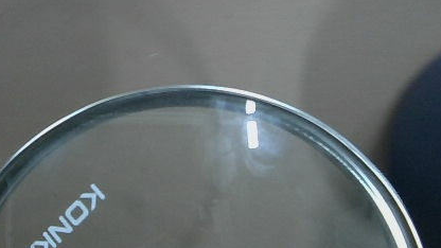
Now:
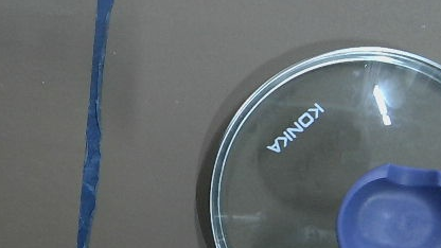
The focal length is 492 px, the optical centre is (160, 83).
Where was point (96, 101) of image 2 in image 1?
out of view
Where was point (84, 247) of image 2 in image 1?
out of view
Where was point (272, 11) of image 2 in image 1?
[10, 55]
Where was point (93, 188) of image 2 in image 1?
out of view
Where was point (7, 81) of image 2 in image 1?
out of view
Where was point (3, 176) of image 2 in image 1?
out of view
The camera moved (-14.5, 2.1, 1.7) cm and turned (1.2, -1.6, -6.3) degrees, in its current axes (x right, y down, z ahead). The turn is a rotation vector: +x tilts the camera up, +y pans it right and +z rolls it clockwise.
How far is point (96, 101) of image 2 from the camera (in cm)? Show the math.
In image 1: out of view, so can't triangulate
Depth ≈ 28.6 cm
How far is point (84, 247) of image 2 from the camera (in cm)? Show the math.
In image 1: out of view, so can't triangulate
Depth ≈ 28.6 cm
